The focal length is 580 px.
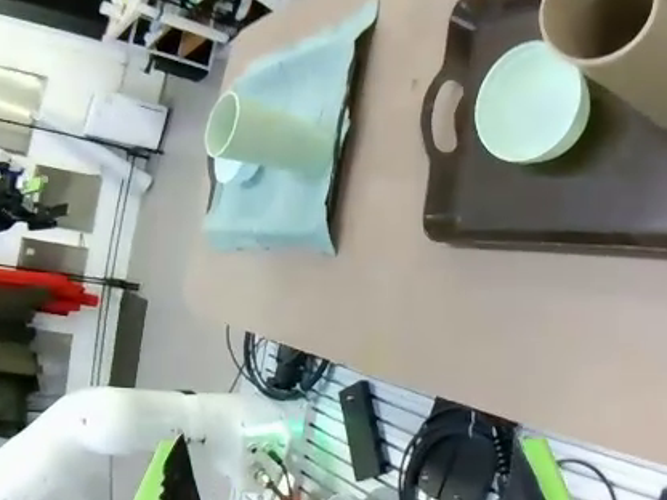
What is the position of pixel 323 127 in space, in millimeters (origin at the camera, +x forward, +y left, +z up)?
(787, 15, 168)

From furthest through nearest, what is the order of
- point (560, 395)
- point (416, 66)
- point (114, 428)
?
point (114, 428)
point (416, 66)
point (560, 395)

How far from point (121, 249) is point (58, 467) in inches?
144.06

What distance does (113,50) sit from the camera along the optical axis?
13.406ft

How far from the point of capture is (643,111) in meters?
0.38

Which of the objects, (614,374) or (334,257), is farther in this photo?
(334,257)

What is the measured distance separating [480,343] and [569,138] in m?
0.21

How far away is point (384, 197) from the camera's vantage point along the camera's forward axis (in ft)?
2.29

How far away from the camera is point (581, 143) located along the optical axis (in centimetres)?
48.7

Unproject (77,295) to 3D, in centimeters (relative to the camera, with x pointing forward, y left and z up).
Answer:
(381.9, 179.7, -30.2)

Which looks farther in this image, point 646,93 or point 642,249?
point 642,249

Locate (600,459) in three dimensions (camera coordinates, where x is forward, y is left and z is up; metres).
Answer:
(0.555, -0.289, -0.223)

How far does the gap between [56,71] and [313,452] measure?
388.5 centimetres

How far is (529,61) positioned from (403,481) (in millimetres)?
569

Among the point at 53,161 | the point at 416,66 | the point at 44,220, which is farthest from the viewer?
the point at 53,161

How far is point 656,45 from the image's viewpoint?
0.29 m

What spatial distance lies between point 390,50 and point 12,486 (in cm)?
83.2

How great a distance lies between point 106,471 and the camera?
4.04m

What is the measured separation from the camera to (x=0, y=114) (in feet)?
11.83

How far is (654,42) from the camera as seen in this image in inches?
11.49

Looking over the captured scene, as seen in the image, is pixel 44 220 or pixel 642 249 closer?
pixel 642 249

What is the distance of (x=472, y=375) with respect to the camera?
54.8 centimetres

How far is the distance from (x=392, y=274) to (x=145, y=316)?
3440mm
